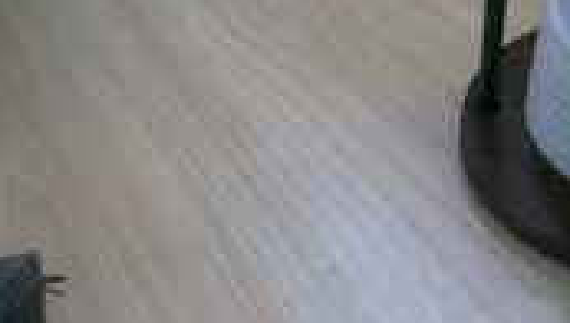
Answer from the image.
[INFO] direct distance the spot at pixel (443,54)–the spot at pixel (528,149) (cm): 6.5
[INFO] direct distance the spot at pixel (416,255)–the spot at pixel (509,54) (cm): 8.7
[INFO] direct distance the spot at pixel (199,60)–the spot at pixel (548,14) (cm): 14.5
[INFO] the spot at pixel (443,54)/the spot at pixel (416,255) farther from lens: spot at pixel (443,54)
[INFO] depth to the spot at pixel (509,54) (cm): 26.9
